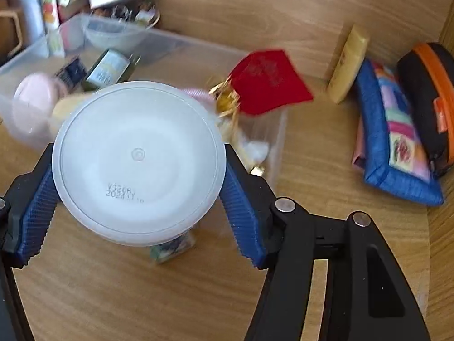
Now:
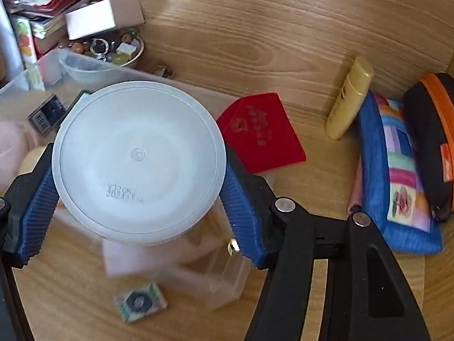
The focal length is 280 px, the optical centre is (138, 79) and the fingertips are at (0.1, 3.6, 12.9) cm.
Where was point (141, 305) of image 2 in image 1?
[171, 242]
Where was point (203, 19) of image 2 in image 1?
out of view
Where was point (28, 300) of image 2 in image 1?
[55, 246]
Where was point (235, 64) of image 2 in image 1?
[244, 32]
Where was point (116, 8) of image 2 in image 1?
out of view
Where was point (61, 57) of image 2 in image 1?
[83, 23]
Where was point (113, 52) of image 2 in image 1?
[132, 19]
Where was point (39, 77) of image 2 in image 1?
[59, 44]
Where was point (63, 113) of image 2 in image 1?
[84, 75]
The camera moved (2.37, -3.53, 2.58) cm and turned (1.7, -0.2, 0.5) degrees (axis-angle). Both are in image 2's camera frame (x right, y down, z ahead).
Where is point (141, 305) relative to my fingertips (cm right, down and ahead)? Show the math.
In image 1: (171, 242)
Lens distortion: too large to triangulate
Depth ≈ 15.4 cm
Right of the camera ≈ 0.2 cm
Down from the camera ≈ 16.3 cm
From the fingertips = (right, down, depth) − fingertips = (0.2, 16.3, 15.4) − (0.1, 3.6, 12.9) = (0.1, 12.7, 2.5) cm
Between the fingers? no
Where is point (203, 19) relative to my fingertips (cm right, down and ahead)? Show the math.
In image 1: out of view, so can't triangulate
Depth ≈ 33.8 cm
Right of the camera ≈ 8.0 cm
Down from the camera ≈ -7.4 cm
From the fingertips = (right, down, depth) − fingertips = (8.0, -7.4, 33.8) − (0.1, 3.6, 12.9) = (7.9, -11.0, 20.9) cm
Between the fingers? no
